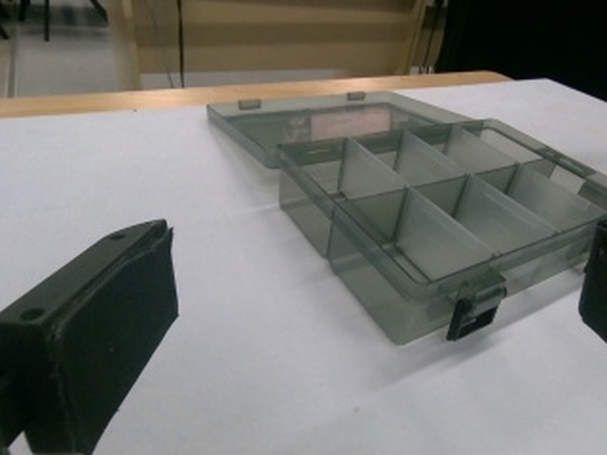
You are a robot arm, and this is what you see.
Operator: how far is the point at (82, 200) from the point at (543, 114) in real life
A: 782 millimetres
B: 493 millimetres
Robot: B: 493 millimetres
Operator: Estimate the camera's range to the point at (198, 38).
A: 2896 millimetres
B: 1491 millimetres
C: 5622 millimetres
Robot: B: 1491 millimetres
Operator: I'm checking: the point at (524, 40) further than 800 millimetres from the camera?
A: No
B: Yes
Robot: B: Yes
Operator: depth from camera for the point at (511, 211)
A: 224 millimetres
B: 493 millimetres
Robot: A: 224 millimetres
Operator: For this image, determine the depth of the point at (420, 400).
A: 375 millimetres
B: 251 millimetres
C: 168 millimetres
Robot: C: 168 millimetres
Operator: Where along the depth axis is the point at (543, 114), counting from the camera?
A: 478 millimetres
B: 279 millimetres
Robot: A: 478 millimetres
